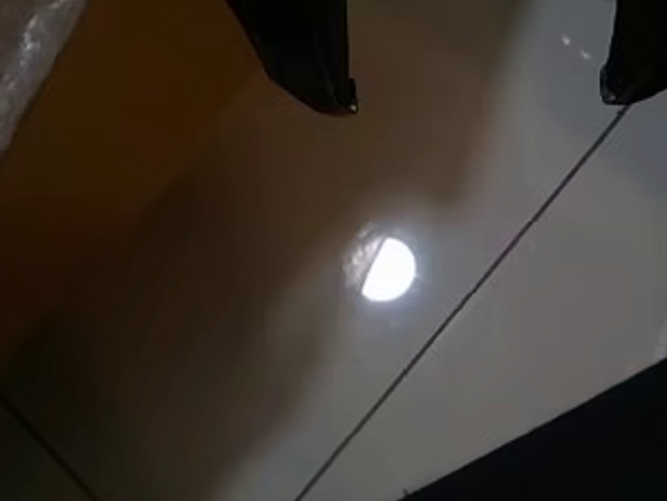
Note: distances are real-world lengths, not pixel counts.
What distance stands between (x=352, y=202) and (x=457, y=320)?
0.409ft

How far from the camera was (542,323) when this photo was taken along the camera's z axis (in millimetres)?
638

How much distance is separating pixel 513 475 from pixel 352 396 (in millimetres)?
131

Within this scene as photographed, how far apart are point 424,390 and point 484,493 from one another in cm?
8.4

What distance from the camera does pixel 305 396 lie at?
0.679m

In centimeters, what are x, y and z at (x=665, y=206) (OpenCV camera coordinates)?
(24.0, -3.1, 62.5)

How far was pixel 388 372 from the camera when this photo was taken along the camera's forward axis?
0.664 m

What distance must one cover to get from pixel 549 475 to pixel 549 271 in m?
0.144

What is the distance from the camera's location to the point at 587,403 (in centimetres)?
61.5

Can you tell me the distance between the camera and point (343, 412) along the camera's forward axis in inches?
26.36

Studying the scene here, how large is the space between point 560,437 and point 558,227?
0.151 m

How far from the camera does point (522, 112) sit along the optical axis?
0.671 metres

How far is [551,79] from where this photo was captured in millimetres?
668

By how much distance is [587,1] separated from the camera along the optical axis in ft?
2.203

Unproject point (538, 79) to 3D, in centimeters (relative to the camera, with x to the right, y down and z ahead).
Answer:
(15.8, -13.2, 67.1)

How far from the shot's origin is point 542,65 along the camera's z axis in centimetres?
67.2

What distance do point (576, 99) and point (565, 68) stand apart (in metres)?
0.027

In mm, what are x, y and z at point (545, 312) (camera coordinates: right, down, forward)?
(153, 45, 639)
